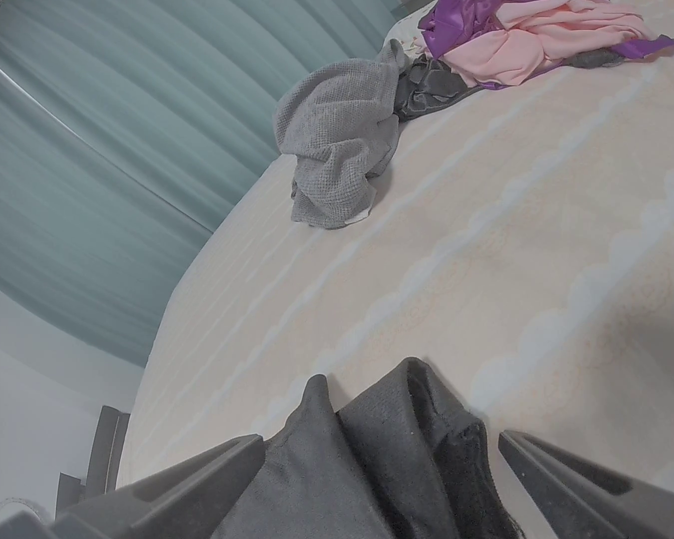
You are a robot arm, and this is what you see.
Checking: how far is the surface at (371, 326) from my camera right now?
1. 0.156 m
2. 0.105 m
1
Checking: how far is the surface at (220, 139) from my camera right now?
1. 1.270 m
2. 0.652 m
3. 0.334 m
1
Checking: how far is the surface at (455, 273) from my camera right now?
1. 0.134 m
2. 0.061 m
1
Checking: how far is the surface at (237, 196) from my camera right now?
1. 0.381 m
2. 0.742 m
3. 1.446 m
3
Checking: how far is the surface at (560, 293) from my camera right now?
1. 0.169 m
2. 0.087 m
2
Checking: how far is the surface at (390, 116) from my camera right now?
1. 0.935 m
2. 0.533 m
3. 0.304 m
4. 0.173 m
3
